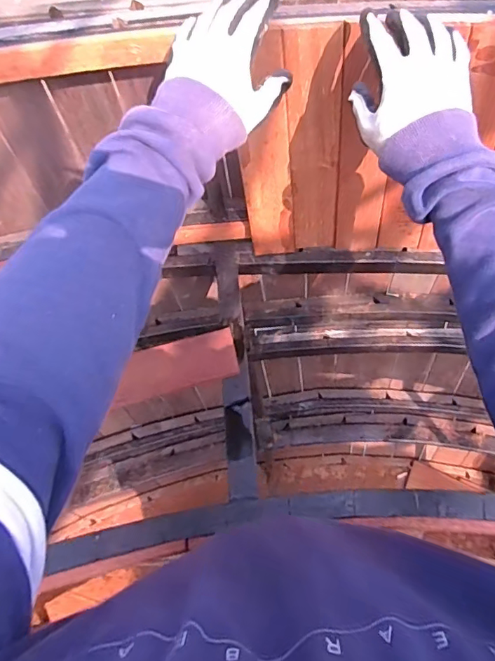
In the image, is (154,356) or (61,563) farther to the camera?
(154,356)

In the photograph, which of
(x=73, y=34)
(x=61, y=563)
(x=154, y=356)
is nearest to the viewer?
(x=73, y=34)

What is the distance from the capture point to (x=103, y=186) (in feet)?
1.17

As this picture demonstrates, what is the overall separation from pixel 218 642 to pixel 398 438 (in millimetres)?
963

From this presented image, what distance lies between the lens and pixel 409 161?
1.227 feet

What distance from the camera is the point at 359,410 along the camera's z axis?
1170mm

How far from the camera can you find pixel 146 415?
3.847 ft

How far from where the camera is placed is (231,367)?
0.66 meters

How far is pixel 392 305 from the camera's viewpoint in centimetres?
89.8

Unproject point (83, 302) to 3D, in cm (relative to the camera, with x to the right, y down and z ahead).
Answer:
(-10.6, -2.2, 33.1)

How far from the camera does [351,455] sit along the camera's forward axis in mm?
1373

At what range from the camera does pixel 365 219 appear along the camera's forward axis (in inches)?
26.21

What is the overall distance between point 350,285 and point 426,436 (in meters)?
0.47

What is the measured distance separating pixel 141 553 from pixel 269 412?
59.7 centimetres

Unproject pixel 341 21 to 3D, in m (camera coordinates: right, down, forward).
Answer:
(0.096, -0.318, 0.445)

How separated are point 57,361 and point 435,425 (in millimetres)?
1000

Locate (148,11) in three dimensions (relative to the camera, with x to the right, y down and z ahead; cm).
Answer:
(-11.0, -34.9, 49.2)

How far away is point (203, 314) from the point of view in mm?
915

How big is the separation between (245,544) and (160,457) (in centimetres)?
84.8

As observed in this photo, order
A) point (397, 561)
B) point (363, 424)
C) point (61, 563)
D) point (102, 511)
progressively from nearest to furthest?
point (397, 561)
point (61, 563)
point (363, 424)
point (102, 511)

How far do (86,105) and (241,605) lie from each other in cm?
56.0

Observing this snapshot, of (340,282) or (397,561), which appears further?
(340,282)

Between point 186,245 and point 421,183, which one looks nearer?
point 421,183
